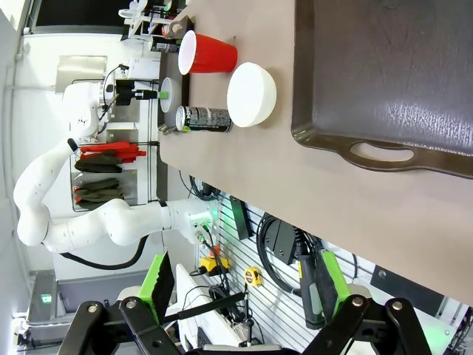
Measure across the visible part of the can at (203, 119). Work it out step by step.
Physical size ≈ 4.8 cm
Endpoints: (203, 130), (204, 107)
Apparent size = √((204 − 203)² + (130 − 107)²) = 23 px
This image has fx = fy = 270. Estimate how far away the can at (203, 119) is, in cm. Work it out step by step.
Distance from the camera = focal length × physical size ÷ apparent size = 270 × 4.8 ÷ 23 = 56.3 cm
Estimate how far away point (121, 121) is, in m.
3.689
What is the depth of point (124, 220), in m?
0.835
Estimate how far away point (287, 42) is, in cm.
40.9
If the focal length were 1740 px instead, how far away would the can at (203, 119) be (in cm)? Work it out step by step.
Distance from the camera = focal length × physical size ÷ apparent size = 1740 × 4.8 ÷ 23 = 363.1 cm
